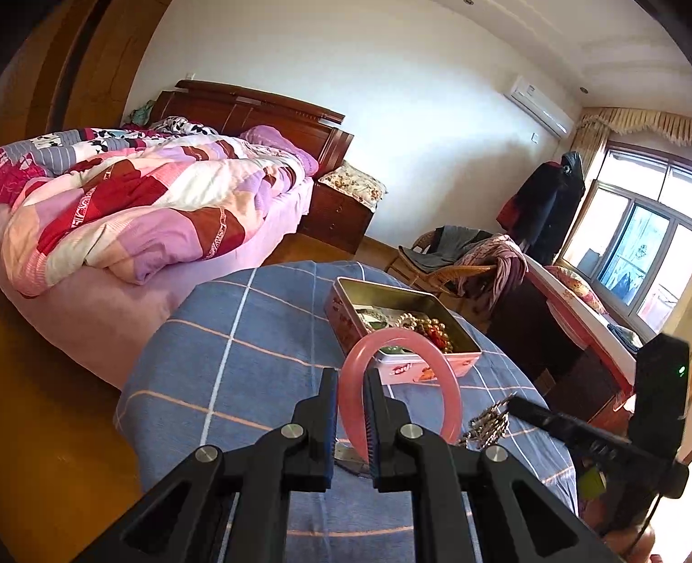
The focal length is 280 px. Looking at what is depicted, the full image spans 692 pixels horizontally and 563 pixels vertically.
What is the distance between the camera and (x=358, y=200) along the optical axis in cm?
215.7

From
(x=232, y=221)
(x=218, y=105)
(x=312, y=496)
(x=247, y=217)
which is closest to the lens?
(x=312, y=496)

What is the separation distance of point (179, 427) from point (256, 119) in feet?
8.281

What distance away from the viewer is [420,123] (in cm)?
220.8

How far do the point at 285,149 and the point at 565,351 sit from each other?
2.331m

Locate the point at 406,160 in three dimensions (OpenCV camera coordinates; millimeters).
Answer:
(549, -1118, 2368)

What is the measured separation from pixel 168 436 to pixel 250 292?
0.207m

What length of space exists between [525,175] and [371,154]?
162.5cm

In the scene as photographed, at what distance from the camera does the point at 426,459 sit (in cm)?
5.9

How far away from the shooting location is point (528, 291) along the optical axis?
1.470 m

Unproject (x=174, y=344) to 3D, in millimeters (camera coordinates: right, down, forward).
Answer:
(-158, 54, 218)

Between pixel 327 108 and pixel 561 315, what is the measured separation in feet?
7.862

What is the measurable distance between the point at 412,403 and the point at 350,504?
0.151 metres

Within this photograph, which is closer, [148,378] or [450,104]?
[148,378]

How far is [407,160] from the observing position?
236.4 centimetres

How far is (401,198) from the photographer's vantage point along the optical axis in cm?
252.4

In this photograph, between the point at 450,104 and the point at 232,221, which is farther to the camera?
the point at 450,104

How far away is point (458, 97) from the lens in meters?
2.059

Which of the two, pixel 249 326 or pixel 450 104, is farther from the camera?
pixel 450 104

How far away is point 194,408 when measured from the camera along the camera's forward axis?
0.177 m

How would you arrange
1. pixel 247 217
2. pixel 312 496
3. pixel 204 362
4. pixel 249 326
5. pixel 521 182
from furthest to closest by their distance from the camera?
pixel 521 182, pixel 247 217, pixel 249 326, pixel 204 362, pixel 312 496

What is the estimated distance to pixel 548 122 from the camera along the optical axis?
6.398ft

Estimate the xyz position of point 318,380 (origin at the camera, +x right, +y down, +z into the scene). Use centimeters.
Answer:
(-2.8, 10.0, 27.0)
